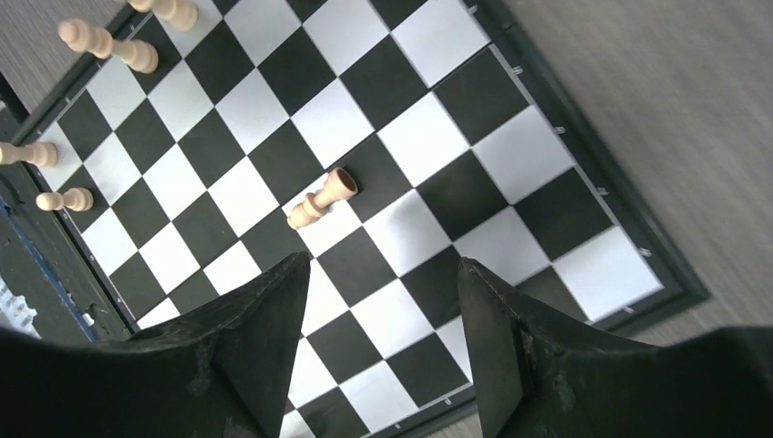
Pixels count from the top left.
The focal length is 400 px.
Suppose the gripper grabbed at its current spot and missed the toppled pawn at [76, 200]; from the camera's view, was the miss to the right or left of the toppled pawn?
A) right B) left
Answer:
A
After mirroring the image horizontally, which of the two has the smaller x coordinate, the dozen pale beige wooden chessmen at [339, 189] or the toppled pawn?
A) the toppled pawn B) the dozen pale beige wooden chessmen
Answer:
B
